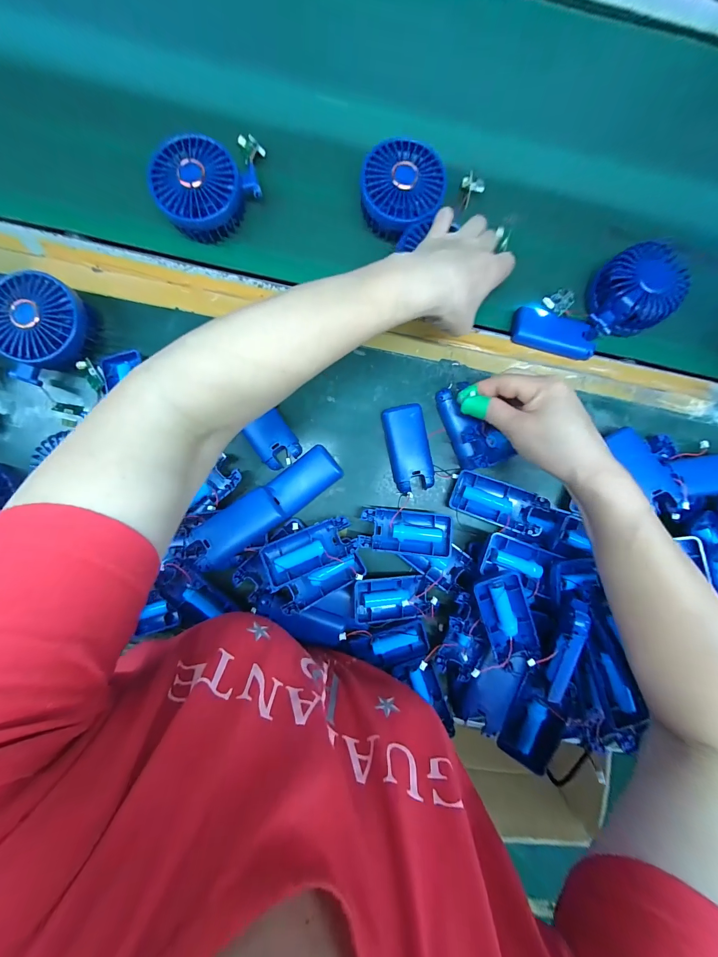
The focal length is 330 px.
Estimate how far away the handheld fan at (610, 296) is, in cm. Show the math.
Edge pixels: (512, 342), (677, 253)
Physical size ≈ 21.1 cm
Size in pixels = √((677 - 512)² + (342 - 253)²) = 187 px
Distance from the camera = focal length × physical size / size in pixels = 330 × 21.1 / 187 = 37.2 cm
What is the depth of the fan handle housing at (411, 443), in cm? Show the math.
Edge pixels: (393, 407), (411, 493)
Physical size ≈ 9.6 cm
Size in pixels = √((411 - 393)² + (493 - 407)²) = 88 px
Distance from the camera = focal length × physical size / size in pixels = 330 × 9.6 / 88 = 36.0 cm
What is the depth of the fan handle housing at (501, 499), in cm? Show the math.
Edge pixels: (452, 488), (553, 525)
Physical size ≈ 11.6 cm
Size in pixels = √((553 - 452)² + (525 - 488)²) = 108 px
Distance from the camera = focal length × physical size / size in pixels = 330 × 11.6 / 108 = 35.4 cm
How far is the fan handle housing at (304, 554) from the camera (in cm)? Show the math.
Edge pixels: (263, 568), (349, 524)
Physical size ≈ 10.0 cm
Size in pixels = √((349 - 263)² + (568 - 524)²) = 97 px
Distance from the camera = focal length × physical size / size in pixels = 330 × 10.0 / 97 = 34.0 cm
